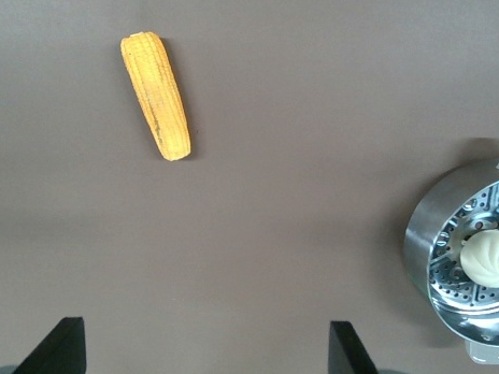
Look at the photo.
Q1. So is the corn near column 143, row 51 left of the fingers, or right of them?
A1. left

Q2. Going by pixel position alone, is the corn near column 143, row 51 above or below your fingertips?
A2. above

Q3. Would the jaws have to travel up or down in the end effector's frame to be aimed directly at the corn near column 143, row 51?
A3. up

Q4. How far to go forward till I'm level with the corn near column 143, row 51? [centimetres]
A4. 32.9

